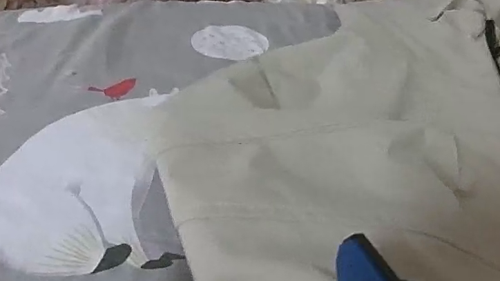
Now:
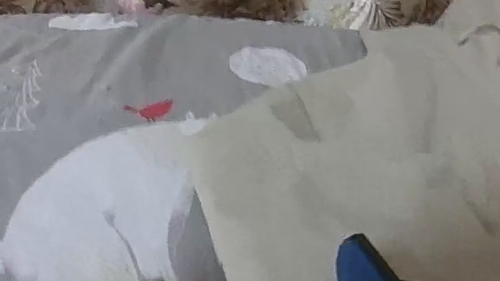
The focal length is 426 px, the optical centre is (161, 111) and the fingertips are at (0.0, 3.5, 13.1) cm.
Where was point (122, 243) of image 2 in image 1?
[87, 213]
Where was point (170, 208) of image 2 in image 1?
[134, 178]
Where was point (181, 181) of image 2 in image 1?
[143, 152]
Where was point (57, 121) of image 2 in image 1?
[25, 106]
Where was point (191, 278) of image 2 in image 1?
[154, 241]
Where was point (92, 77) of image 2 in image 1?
[58, 64]
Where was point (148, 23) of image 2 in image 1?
[113, 11]
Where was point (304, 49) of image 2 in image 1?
[267, 25]
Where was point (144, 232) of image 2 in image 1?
[108, 201]
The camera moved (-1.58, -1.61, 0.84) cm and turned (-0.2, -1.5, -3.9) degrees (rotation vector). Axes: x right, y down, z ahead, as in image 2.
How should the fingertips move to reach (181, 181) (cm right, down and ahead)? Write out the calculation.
Match in image 1: (143, 152)
Lens distortion: small
Corrected for the turn = (143, 152) rotated by (0.2, 1.5, 3.9) degrees = (151, 150)
Shift in y = 150 - 181 = -31 px
Pixels from centre = 150 - 111 = 39 px
Depth = (focal length · move down - pixels from centre · move ahead) / shift = (426 · (-1.61) - 39 · 0.84) / (-31) = (-685.86 - 32.76) / (-31) = -718.62 / (-31) = 23.2 cm
Right of the camera = (x - centre x) · depth / focal length = (181 - 161) · 23.2 / 426 = 1.1 cm
Down from the camera = (y - centre y) · depth / focal length = (181 - 111) · 23.2 / 426 = 3.8 cm
Offset = (right, down, depth) - fingertips = (1.1, 3.8, 23.2) - (0.0, 3.5, 13.1) = (1.1, 0.3, 10.1) cm
Would the fingertips close on that exact spot? no
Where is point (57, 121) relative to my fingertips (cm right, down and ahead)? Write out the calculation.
Match in image 1: (25, 106)
Lens distortion: small
Corrected for the turn = (25, 106) rotated by (0.2, 1.5, 3.9) degrees = (38, 96)
Shift in y = 96 - 121 = -25 px
Pixels from centre = 96 - 111 = -15 px
Depth = (focal length · move down - pixels from centre · move ahead) / shift = (426 · (-1.61) - (-15) · 0.84) / (-25) = (-685.86 - (-12.6)) / (-25) = -673.26 / (-25) = 26.9 cm
Right of the camera = (x - centre x) · depth / focal length = (57 - 161) · 26.9 / 426 = -6.6 cm
Down from the camera = (y - centre y) · depth / focal length = (121 - 111) · 26.9 / 426 = 0.6 cm
Offset = (right, down, depth) - fingertips = (-6.6, 0.6, 26.9) - (0.0, 3.5, 13.1) = (-6.6, -2.9, 13.8) cm
Would the fingertips close on that exact spot? no
